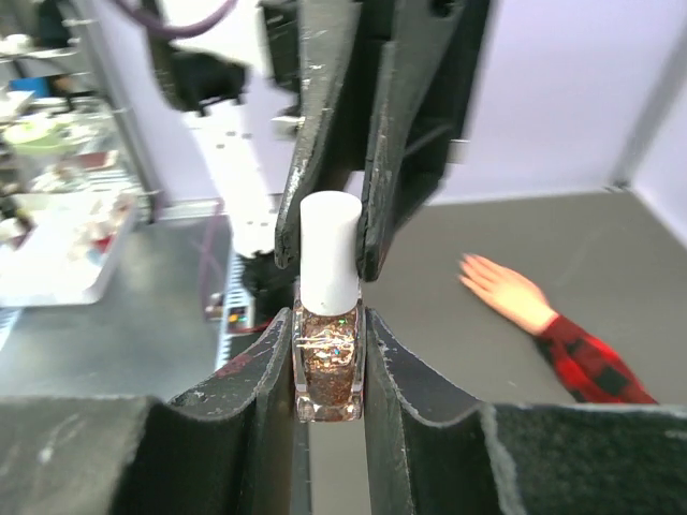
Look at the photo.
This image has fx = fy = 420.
distance from camera to the white cap at (330, 251) (centimeters)?
10.3

How far away from the viewer does the surface at (272, 37) sit (centimeters)?
26.6

How far off is the surface at (42, 338) from whoever took this picture (centimeters)?
65.0

The surface at (269, 395) — depth (centimeters)?
7.7

Which one's nearer, the surface at (166, 288) or the surface at (336, 200)?
surface at (336, 200)

Give me the range from the camera to the surface at (611, 211). Use centimeters.
84.1

Tell me the distance from the viewpoint to the surface at (417, 256). Use centimeters.
76.3

